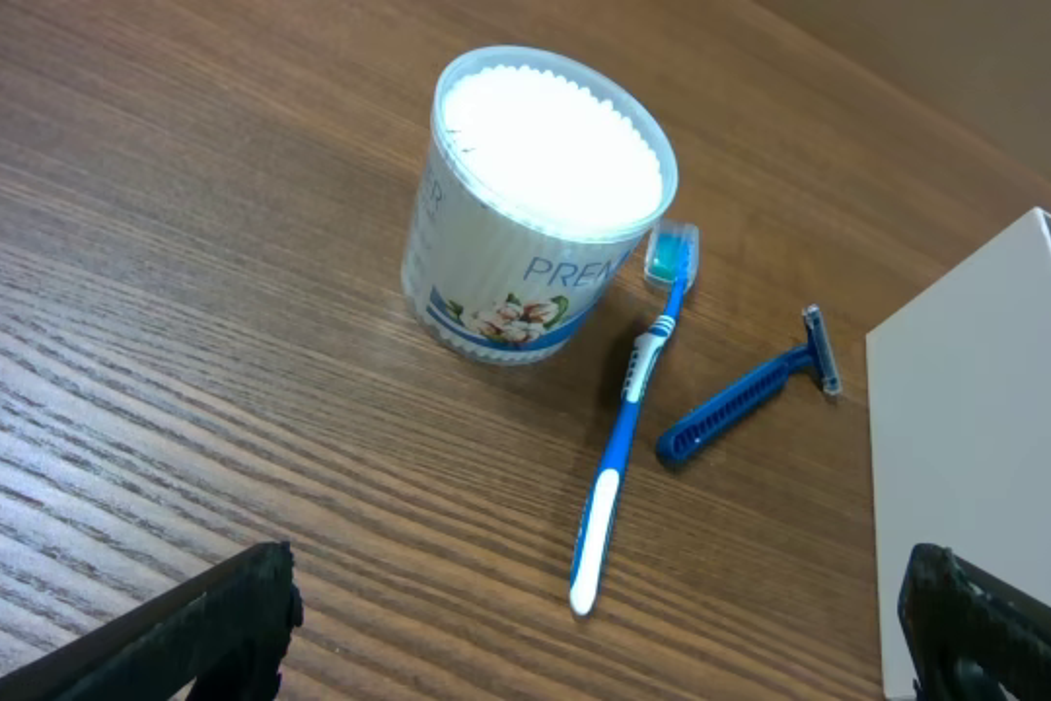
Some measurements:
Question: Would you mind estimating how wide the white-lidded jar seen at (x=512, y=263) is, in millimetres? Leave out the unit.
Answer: 70

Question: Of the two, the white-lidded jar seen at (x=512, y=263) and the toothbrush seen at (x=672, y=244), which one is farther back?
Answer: toothbrush

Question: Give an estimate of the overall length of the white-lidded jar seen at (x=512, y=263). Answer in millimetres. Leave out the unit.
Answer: 109

